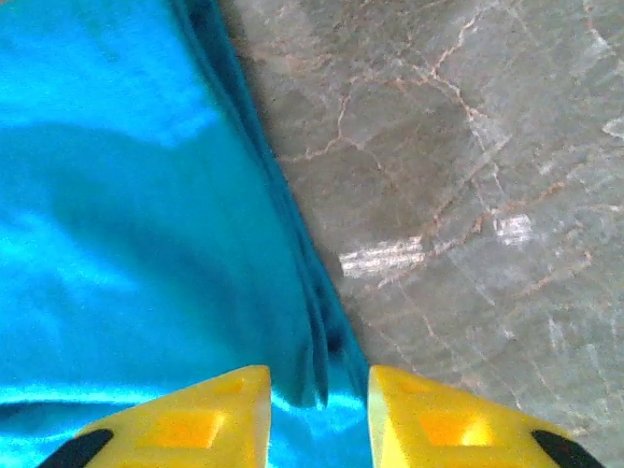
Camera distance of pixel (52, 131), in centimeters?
10.9 centimeters

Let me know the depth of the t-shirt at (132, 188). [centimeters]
11.4 centimeters

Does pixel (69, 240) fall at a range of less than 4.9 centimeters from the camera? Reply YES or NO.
NO

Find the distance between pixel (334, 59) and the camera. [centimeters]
9.4 centimeters

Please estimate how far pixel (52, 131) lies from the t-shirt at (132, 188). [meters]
0.024 meters

